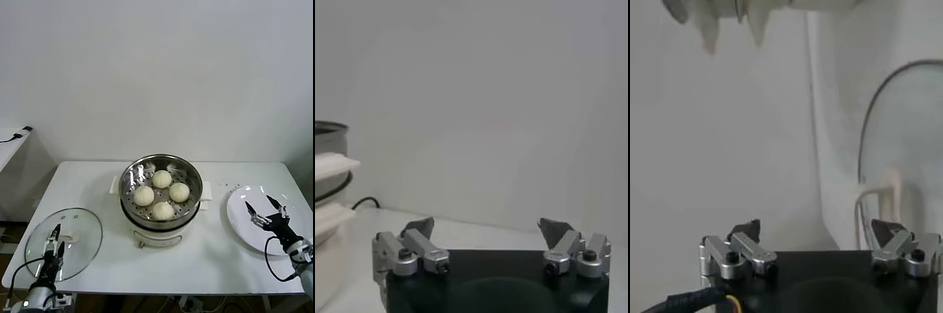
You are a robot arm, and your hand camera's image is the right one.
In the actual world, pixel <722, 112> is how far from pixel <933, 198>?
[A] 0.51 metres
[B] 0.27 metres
[A]
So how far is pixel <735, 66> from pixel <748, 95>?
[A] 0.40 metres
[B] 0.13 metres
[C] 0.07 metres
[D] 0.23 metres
[C]
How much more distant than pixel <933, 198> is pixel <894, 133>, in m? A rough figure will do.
0.05 metres.
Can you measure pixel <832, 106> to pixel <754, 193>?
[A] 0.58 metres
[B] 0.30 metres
[B]
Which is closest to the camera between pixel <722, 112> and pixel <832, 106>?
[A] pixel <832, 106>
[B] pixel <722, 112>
[A]
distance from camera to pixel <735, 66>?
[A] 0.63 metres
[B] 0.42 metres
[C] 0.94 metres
[A]
